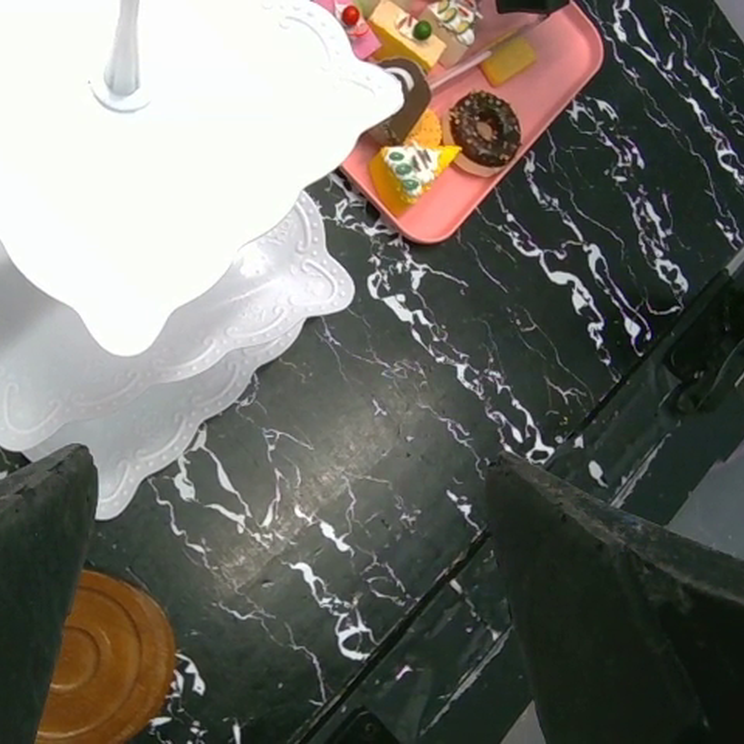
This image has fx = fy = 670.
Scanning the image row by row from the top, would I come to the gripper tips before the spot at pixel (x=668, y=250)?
no
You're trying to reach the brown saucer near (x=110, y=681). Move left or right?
left
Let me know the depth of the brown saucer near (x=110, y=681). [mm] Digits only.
408
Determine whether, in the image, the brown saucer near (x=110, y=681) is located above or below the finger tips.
below
